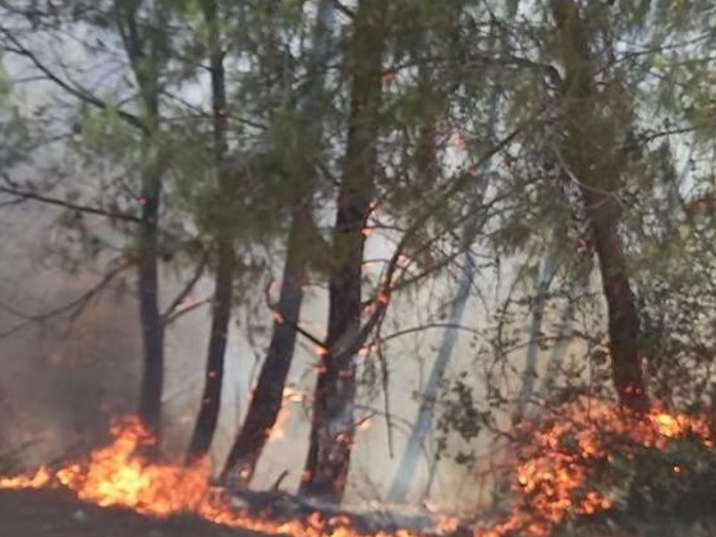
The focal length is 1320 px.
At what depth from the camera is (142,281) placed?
11.5 m

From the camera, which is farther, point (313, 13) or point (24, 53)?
point (24, 53)

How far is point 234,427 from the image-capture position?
12.8m

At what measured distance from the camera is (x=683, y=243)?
25.0 ft

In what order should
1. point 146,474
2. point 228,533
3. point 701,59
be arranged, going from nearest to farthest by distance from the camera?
point 701,59 → point 228,533 → point 146,474

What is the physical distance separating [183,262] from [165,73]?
4.87 feet

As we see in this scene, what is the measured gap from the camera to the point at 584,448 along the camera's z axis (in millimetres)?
9047

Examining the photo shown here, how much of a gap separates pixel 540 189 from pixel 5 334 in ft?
20.7

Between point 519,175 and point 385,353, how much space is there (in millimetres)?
2910

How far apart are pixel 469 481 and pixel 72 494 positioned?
10.2 ft

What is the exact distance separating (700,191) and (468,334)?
287 centimetres

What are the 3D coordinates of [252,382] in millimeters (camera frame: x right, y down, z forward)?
(-952, 1036, 12103)

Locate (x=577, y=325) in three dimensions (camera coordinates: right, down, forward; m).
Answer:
(1.54, 0.40, 9.21)

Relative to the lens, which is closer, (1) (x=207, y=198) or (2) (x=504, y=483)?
(1) (x=207, y=198)

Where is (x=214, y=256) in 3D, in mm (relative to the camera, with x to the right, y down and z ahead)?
(-923, -80, 8575)

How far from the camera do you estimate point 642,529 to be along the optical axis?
815cm

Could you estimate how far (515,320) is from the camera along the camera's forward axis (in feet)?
31.3

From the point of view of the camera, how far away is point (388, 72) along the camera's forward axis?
25.9 ft

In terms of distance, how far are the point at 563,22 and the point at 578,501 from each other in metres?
3.22

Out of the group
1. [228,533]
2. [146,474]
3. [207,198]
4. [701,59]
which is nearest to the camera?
[701,59]

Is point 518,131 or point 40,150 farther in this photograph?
point 40,150

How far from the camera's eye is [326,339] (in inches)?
411

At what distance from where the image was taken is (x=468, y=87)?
7.82 meters
